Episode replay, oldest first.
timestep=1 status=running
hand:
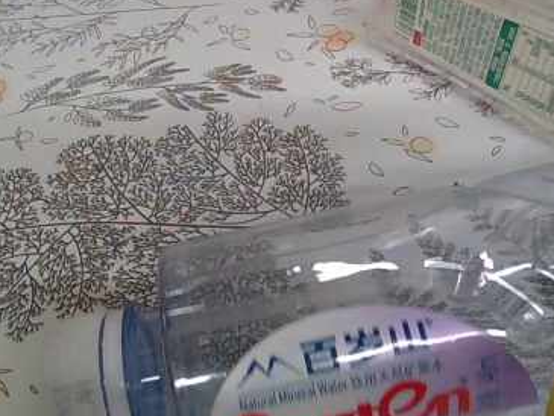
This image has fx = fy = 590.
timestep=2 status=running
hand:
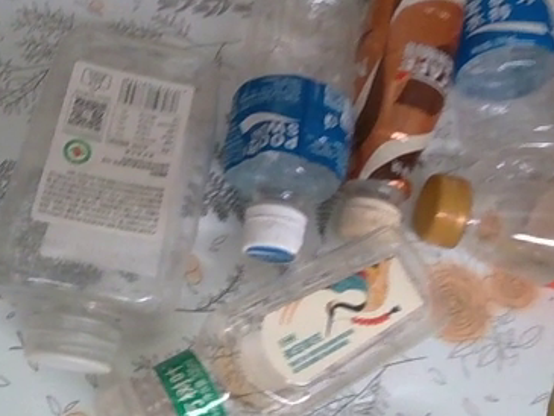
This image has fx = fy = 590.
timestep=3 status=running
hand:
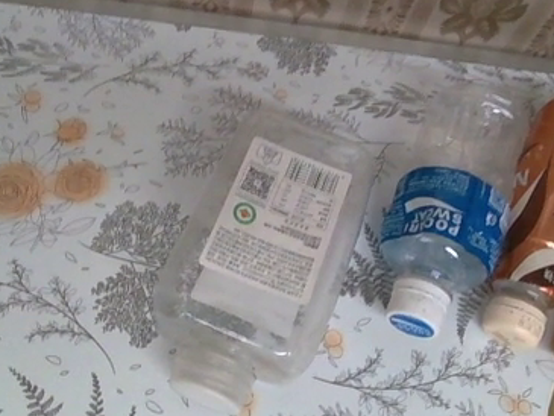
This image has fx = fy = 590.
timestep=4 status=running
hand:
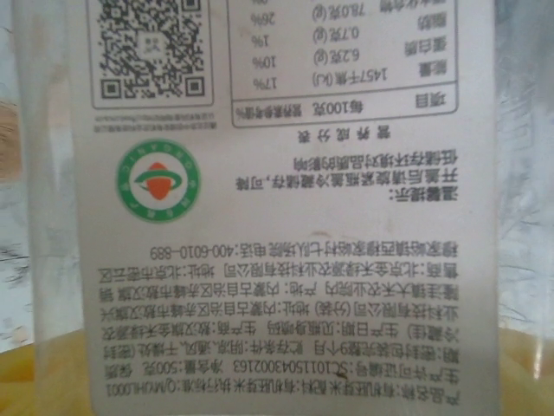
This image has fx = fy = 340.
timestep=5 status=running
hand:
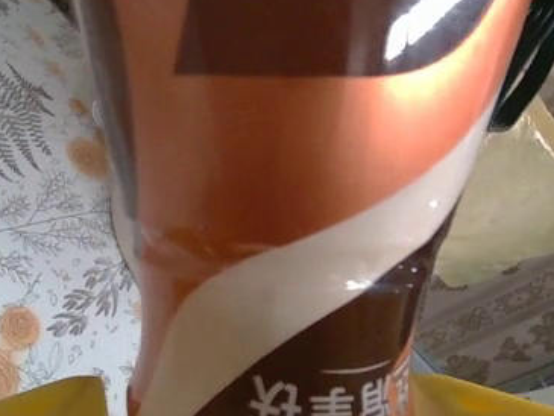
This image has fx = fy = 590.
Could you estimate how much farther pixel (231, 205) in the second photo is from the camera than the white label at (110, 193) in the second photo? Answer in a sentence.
That's about 6.9 cm.
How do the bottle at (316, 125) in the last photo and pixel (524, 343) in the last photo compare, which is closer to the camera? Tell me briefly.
Closer: the bottle at (316, 125) in the last photo
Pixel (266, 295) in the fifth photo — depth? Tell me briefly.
Around 6.8 cm.
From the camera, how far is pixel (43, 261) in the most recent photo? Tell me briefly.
Maybe 40.6 cm.
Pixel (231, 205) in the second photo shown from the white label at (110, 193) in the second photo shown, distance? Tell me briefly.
Straight line: 8.5 cm.
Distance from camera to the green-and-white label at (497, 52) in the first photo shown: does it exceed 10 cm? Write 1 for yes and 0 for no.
1
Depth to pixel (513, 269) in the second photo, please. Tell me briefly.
Roughly 34.3 cm.
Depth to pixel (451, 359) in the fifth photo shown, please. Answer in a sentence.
It's 80.6 cm away.
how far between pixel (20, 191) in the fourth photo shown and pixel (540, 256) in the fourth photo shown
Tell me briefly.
Around 23.6 cm, point to point.
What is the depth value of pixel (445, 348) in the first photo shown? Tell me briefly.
Somewhere near 11.2 cm.
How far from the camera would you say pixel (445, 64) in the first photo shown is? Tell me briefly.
20.7 cm.
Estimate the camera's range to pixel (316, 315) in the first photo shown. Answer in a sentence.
It's roughly 11.4 cm from the lens.
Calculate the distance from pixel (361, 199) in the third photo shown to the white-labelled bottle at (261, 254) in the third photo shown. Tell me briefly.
Estimated: 6.5 cm.
